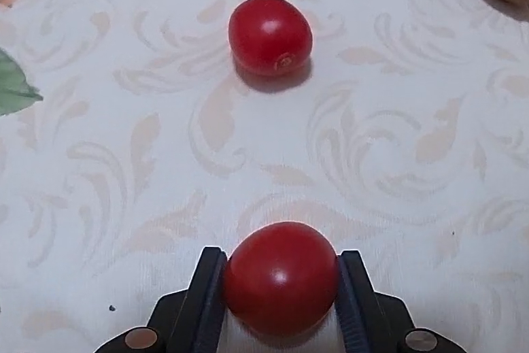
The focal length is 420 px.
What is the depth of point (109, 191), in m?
0.137
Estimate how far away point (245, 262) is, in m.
0.105
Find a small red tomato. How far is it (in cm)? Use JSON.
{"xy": [268, 31], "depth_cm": 14.4}
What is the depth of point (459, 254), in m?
0.134
